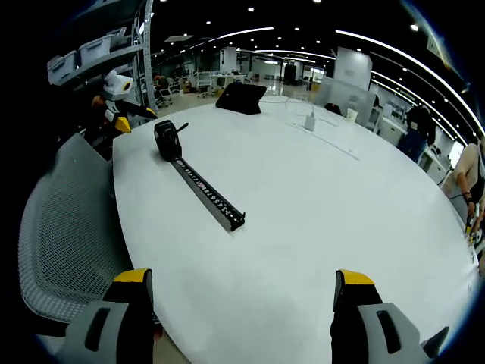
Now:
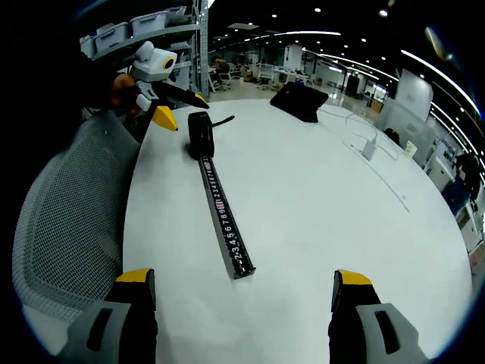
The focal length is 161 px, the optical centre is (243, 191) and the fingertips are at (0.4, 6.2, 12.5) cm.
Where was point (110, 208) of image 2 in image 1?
[101, 216]
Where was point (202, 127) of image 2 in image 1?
[169, 132]
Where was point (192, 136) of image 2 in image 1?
[159, 142]
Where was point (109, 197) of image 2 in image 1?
[97, 206]
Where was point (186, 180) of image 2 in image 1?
[165, 177]
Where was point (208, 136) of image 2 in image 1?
[175, 139]
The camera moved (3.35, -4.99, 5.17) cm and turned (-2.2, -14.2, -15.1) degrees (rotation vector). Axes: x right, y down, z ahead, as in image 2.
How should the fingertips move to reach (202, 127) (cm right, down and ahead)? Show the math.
Match in image 1: (169, 132)
Lens distortion: too large to triangulate
Depth by eye ≈ 28.3 cm
Right of the camera ≈ -7.8 cm
Down from the camera ≈ -12.4 cm
Offset = (right, down, depth) - fingertips = (-7.8, -12.4, 28.3) - (0.4, 6.2, 12.5) = (-8.2, -18.6, 15.8) cm
Would the fingertips close on that exact spot? no
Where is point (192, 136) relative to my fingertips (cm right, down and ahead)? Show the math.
Match in image 1: (159, 142)
Lens distortion: too large to triangulate
Depth by eye ≈ 29.7 cm
Right of the camera ≈ -10.1 cm
Down from the camera ≈ -11.1 cm
Offset = (right, down, depth) - fingertips = (-10.1, -11.1, 29.7) - (0.4, 6.2, 12.5) = (-10.5, -17.3, 17.2) cm
Would the fingertips close on that exact spot? no
